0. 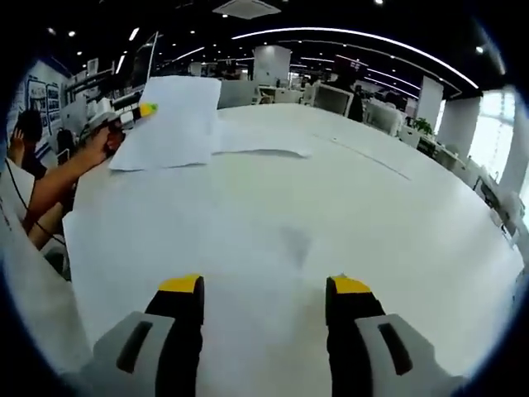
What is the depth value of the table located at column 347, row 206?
roughly 0.206 m

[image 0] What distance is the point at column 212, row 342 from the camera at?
roughly 0.083 m

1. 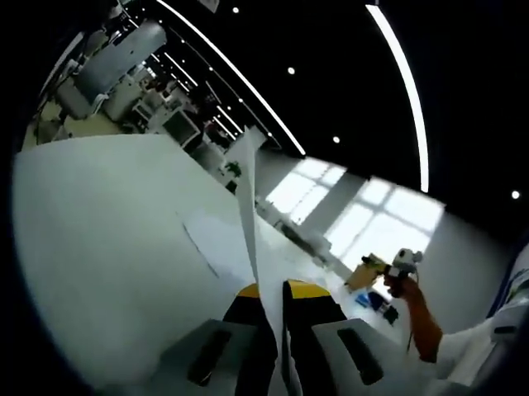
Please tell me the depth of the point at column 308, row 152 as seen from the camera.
roughly 5.151 m

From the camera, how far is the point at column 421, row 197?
roughly 2.304 m

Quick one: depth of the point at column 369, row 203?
roughly 2.959 m

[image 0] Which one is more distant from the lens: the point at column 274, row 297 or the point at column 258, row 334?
the point at column 274, row 297

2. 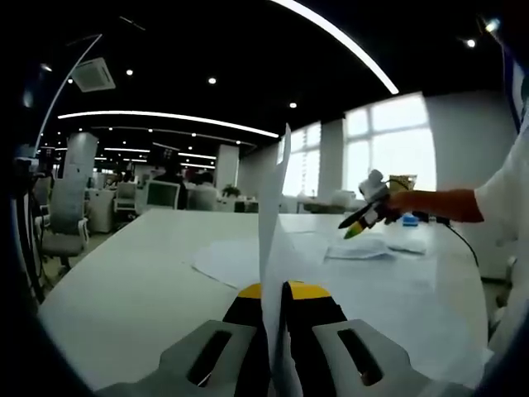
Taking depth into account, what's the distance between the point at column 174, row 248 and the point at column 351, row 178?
roughly 3.124 m

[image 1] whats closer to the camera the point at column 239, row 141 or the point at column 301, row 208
the point at column 301, row 208

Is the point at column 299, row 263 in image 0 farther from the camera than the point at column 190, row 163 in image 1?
no

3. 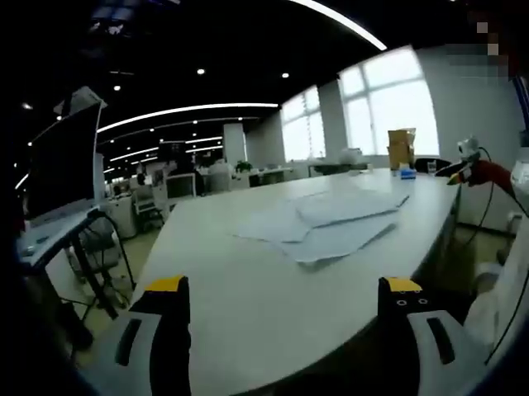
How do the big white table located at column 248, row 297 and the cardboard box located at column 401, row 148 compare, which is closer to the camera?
the big white table

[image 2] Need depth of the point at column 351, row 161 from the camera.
roughly 3.002 m

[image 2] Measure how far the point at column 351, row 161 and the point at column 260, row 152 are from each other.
roughly 3.851 m

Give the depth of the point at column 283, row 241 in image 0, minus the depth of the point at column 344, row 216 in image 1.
-2.982 m

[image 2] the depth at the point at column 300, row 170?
roughly 4.215 m

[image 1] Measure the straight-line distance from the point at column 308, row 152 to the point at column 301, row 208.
roughly 2.026 m

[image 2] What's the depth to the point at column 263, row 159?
roughly 5.858 m

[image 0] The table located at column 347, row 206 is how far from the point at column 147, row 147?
roughly 0.354 m

